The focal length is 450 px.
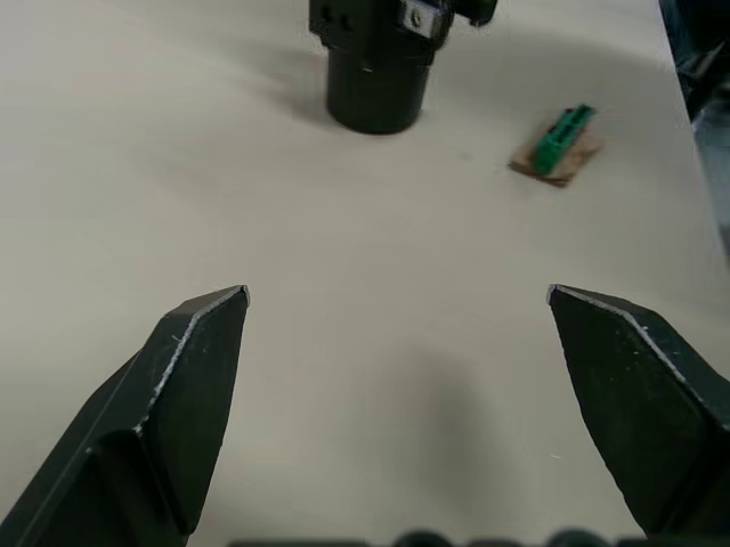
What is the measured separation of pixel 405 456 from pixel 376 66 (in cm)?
15.0

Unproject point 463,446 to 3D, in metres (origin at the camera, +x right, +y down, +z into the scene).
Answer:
(0.026, 0.047, 0.119)

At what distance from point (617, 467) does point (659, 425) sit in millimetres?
14

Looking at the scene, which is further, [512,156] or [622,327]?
[512,156]

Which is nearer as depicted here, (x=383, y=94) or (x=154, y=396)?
(x=154, y=396)

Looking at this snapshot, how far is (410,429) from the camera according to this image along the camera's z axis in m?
0.123

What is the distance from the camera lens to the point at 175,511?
64 millimetres

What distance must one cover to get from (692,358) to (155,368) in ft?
0.258

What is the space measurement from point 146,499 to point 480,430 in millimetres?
86

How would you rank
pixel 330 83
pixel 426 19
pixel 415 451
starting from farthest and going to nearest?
pixel 330 83 → pixel 426 19 → pixel 415 451

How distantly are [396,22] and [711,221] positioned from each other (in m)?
0.166

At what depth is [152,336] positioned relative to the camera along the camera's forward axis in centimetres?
7.0

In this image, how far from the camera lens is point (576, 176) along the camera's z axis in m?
0.211

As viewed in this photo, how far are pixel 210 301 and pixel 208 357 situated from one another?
0.43 inches

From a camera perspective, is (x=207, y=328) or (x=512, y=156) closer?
(x=207, y=328)

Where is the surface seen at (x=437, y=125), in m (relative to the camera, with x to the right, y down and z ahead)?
(0.037, -0.075, 0.232)

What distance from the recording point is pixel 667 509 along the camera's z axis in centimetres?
6.4

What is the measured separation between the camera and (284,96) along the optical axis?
23.2cm

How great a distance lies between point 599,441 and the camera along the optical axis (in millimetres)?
80

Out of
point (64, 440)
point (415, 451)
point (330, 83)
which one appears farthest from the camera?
point (330, 83)

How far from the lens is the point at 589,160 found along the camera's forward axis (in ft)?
0.725

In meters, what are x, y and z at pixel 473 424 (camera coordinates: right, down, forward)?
(0.029, 0.042, 0.122)

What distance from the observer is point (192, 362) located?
7.0cm
